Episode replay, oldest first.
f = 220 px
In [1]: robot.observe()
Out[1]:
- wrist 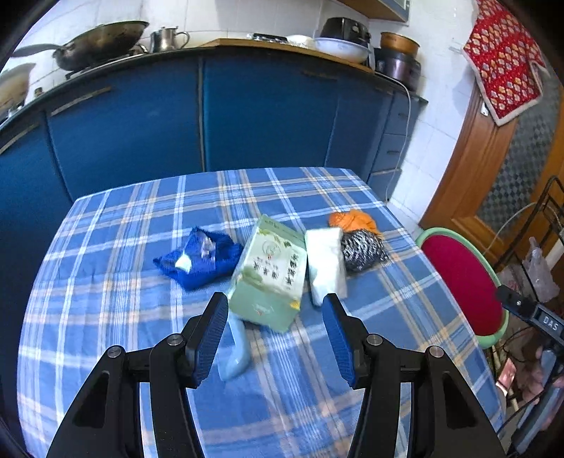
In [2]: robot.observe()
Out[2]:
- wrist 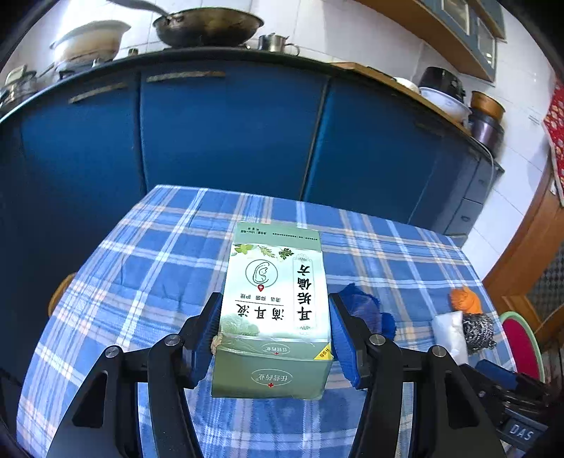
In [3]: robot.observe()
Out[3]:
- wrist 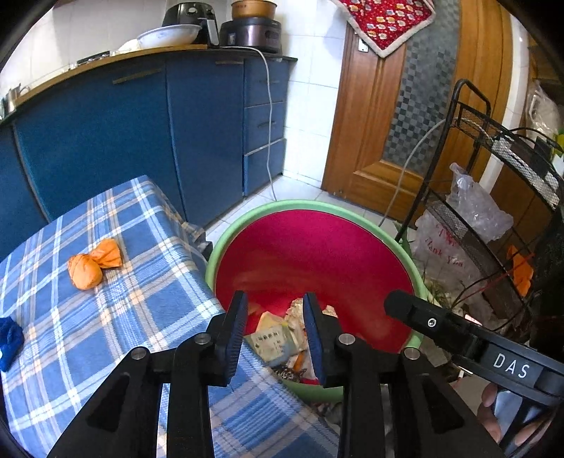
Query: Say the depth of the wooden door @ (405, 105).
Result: About 0.751 meters
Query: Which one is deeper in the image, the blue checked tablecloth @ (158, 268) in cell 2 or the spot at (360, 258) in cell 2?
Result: The spot at (360, 258) in cell 2
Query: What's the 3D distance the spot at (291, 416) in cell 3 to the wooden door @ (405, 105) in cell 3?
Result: About 1.160 meters
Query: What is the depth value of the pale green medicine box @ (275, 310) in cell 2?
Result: About 0.102 meters
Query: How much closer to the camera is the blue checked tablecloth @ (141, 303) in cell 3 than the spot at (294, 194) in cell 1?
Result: 0.174 meters
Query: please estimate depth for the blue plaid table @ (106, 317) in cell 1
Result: About 0.158 meters
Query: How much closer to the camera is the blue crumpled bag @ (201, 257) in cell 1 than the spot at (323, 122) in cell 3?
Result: 0.885 meters
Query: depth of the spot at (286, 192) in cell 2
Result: About 0.526 meters
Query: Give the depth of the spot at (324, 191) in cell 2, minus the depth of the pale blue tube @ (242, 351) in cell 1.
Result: 0.399 meters
